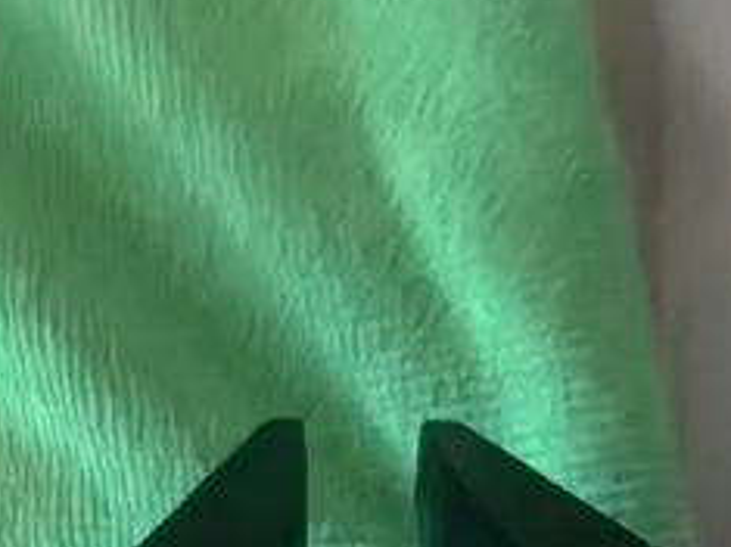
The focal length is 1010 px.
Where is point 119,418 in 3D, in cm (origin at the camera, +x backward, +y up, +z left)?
(-12.7, -1.9, 3.2)

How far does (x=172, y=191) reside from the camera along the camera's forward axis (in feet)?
0.446

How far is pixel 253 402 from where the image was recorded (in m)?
0.128

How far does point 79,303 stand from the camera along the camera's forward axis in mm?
131

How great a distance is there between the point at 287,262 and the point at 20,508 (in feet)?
0.159

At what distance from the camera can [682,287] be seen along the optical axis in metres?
0.138

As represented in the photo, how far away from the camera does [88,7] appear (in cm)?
14.1

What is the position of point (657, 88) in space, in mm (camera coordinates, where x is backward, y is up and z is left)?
(-142, 25, -40)

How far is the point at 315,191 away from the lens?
131 millimetres

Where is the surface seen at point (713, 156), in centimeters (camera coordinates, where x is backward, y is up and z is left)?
(-14.0, 1.6, -4.7)

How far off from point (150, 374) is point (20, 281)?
0.022m

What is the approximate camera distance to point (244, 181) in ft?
0.438

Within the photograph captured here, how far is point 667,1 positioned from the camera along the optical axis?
0.144 m

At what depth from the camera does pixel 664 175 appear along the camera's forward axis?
14.0cm
